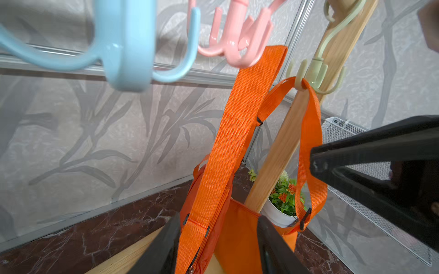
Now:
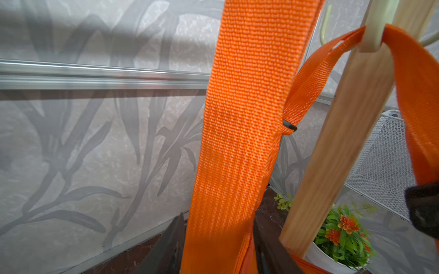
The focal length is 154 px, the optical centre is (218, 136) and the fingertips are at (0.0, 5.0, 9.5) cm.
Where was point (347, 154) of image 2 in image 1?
[291, 143]
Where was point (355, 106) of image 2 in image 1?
[299, 115]
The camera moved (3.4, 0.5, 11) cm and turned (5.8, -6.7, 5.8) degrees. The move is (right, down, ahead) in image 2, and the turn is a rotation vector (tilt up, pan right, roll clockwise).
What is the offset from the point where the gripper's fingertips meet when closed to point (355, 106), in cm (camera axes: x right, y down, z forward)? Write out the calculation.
Match in image 1: (299, 115)
Lens distortion: small
Corrected for the turn = (299, 115) rotated by (-5.8, 6.7, -5.8) degrees = (320, 120)
Shift in x = 320 - 355 = -35 px
Pixels from centre = 320 - 218 = 102 px
Depth = (focal length · move right - pixels from centre · move ahead) / shift = (154 · 3.4 - 102 · 11) / (-35) = (523.6 - 1122) / (-35) = -598.4 / (-35) = 17.1 cm
Right of the camera ≈ 15.3 cm
Down from the camera ≈ -3.1 cm
From the fingertips = (right, down, depth) - fingertips = (15.3, -3.1, 17.1) - (0.0, 5.0, 9.5) = (15.3, -8.1, 7.6) cm
Is that point where the fingertips would close? no
